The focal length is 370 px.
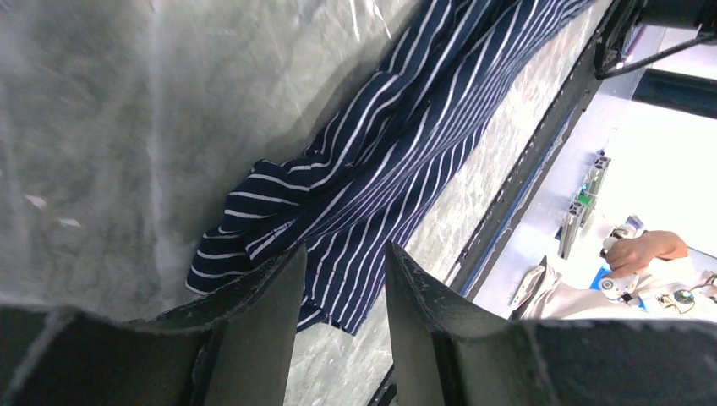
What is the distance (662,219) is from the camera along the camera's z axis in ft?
6.621

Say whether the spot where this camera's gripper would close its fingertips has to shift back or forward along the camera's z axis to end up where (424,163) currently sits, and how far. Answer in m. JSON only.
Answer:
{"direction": "forward", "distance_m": 0.032}

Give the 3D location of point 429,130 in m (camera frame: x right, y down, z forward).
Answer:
(0.031, -0.032, 0.158)

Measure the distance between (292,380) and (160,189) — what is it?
5.80 inches

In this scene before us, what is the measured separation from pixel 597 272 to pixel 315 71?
1195mm

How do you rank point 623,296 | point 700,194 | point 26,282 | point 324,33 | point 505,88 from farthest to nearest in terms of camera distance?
point 700,194
point 623,296
point 505,88
point 324,33
point 26,282

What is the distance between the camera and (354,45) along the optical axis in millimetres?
134

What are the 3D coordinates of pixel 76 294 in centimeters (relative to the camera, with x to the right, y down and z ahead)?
(-7.6, 2.4, 9.8)

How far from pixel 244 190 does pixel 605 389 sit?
0.364 feet

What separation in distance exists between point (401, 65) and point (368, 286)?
0.349 feet

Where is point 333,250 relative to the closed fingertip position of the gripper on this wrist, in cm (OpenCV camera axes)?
(-0.5, 0.3, 1.5)

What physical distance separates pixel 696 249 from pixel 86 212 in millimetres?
2744

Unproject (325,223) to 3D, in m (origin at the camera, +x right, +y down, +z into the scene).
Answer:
(-0.013, 0.007, 0.146)

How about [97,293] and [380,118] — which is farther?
[380,118]

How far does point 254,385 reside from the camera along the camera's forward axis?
0.257ft

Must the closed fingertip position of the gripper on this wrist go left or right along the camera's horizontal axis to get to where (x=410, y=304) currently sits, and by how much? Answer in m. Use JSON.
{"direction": "right", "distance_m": 0.018}

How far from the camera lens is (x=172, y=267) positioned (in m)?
0.117

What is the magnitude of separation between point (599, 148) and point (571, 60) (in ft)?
1.576

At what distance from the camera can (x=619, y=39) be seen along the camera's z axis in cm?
40.7

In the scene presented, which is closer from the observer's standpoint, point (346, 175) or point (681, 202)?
point (346, 175)

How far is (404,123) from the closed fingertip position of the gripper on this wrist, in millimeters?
58

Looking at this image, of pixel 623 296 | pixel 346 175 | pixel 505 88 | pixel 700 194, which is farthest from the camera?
pixel 700 194

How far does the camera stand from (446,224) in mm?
282

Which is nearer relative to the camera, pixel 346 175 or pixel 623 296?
pixel 346 175

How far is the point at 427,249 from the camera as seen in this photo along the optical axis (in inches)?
10.80

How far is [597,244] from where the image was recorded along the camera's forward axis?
101.8 centimetres

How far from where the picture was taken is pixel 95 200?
0.301ft
